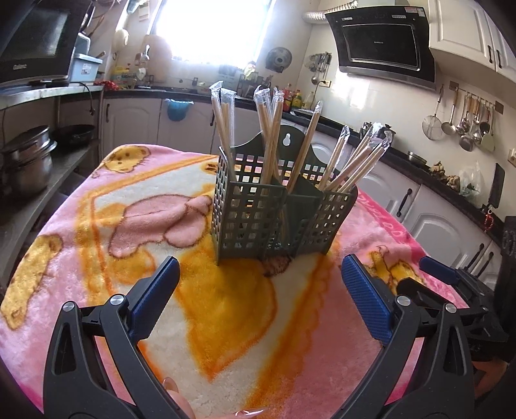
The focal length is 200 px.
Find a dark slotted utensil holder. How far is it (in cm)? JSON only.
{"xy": [257, 221], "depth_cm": 21.9}
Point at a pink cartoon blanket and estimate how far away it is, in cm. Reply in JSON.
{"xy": [276, 335], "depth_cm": 16.3}
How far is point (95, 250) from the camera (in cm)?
18.0
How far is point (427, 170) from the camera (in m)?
0.836
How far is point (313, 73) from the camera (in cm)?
167.4
